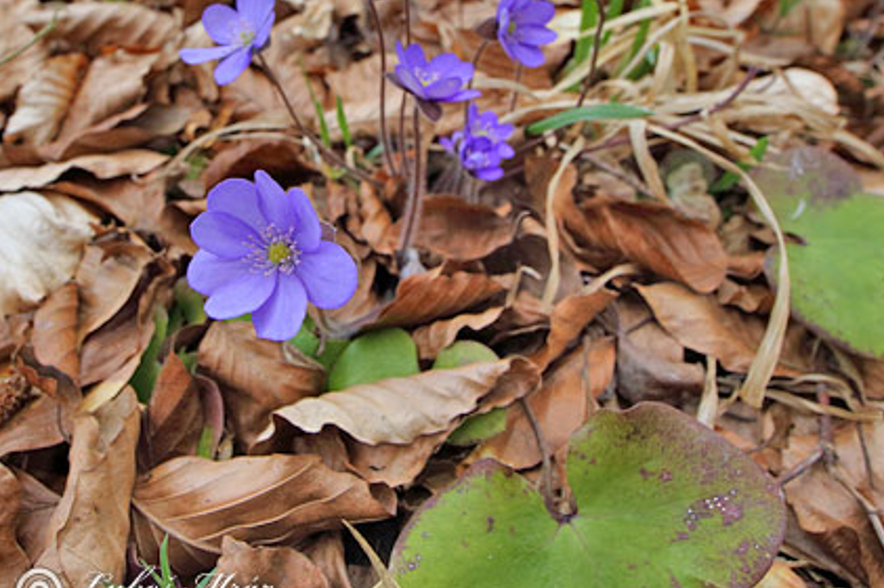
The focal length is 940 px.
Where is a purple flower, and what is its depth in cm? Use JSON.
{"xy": [267, 257], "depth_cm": 16.5}
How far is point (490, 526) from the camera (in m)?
0.166
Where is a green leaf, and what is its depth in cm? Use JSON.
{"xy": [595, 576], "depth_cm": 16.4}
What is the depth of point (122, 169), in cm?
23.2
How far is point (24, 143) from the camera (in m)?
0.239
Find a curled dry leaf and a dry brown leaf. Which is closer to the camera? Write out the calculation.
Curled dry leaf: at (412, 402), depth ≈ 18.4 cm
Dry brown leaf: at (72, 557), depth ≈ 16.1 cm
Comparison: 16.1 < 18.4
Answer: dry brown leaf
